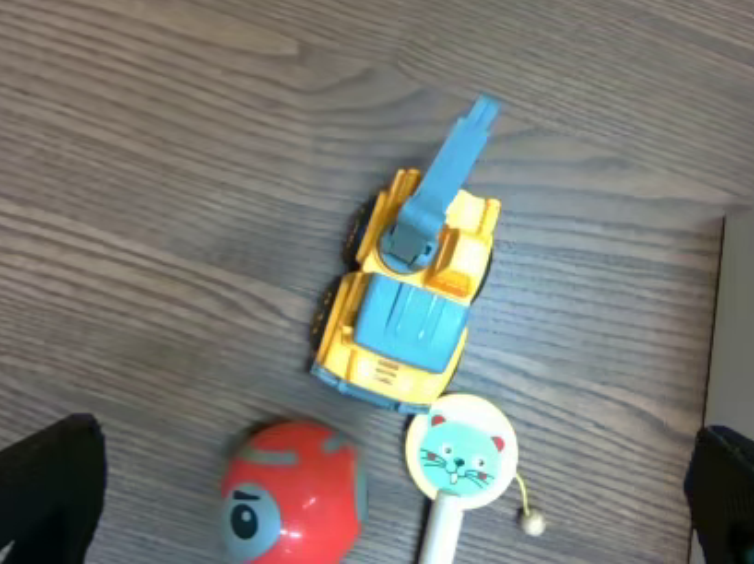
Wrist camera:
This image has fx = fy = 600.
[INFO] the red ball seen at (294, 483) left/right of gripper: left
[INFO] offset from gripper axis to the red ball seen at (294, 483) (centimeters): 3.9 to the left; 10.8 down
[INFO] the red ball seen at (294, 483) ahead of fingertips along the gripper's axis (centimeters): 8.6
